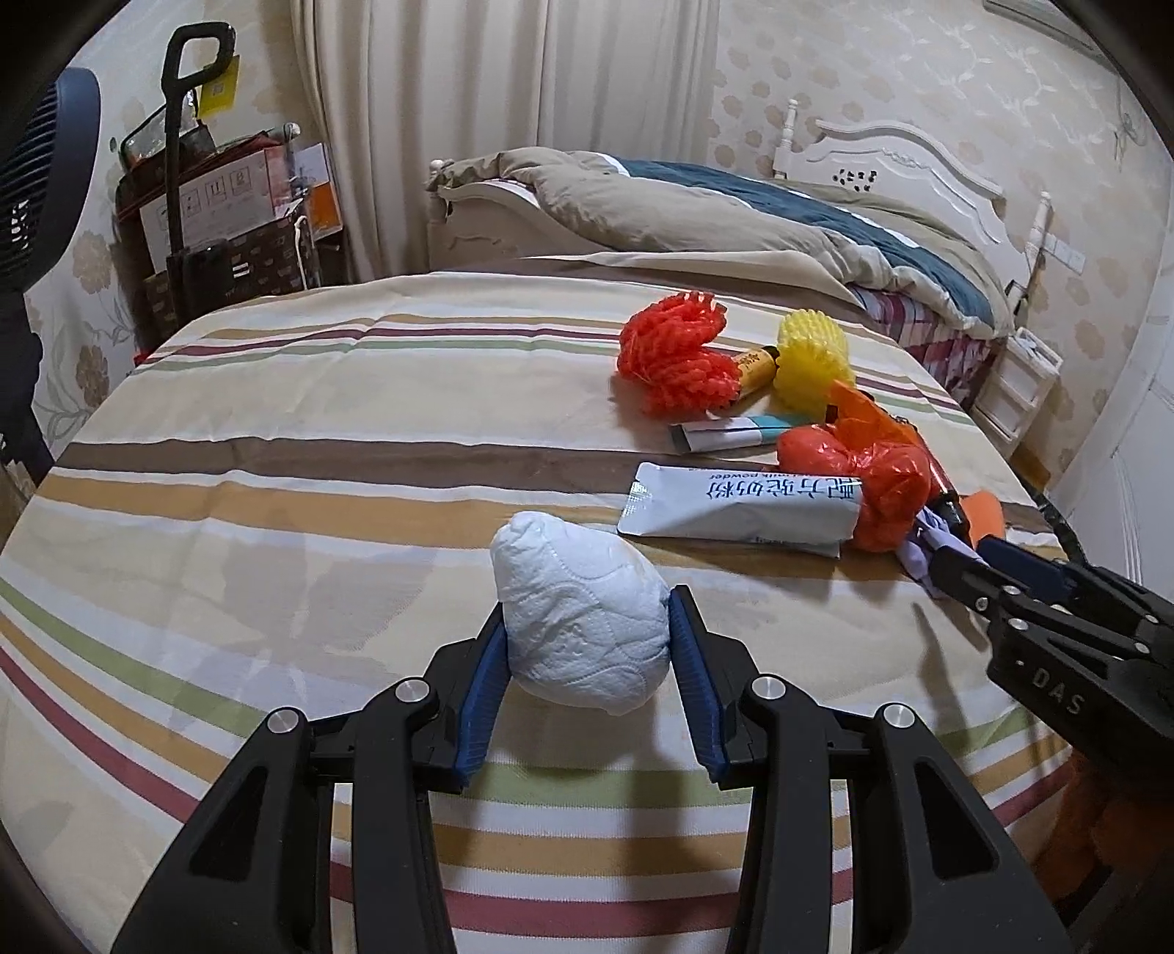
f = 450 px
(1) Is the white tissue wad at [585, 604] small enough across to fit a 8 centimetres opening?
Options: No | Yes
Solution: Yes
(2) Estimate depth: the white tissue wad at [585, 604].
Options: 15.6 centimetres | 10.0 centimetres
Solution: 10.0 centimetres
